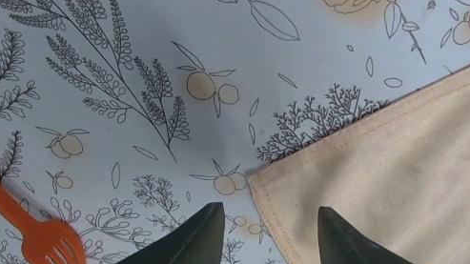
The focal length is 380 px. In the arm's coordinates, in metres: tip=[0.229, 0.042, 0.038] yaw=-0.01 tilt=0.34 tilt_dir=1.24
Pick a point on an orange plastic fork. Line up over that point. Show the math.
Orange plastic fork: pixel (37, 232)
Spot straight below the gripper: (264, 180)
Error right in the image ≈ -0.102 m
Error up in the image ≈ -0.016 m
Image right, in the arm's axes = (cos(yaw), sin(yaw)) = (cos(-0.01), sin(-0.01)) = (1.000, -0.010)
Image up, in the arm's axes = (-sin(yaw), cos(yaw)) = (0.010, 1.000)
Move = error right × image right + error up × image up = -0.102 × (1.000, -0.010) + (-0.016) × (0.010, 1.000) = (-0.102, -0.015) m
Target = tip + move = (0.229, 0.042) + (-0.102, -0.015) = (0.127, 0.027) m
Distance to move = √((-0.102)² + (-0.015)²) = 0.103 m
Lined up to begin with (within 0.02 m)? 0.103 ≥ 0.02, so no
